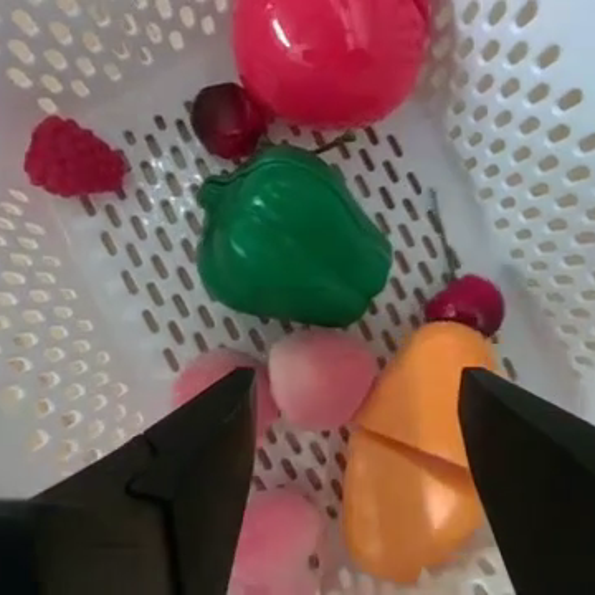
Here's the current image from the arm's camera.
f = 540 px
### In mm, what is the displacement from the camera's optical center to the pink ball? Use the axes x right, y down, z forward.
[1, 22, 152]

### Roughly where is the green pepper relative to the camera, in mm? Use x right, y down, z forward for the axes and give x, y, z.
[-7, -16, 137]

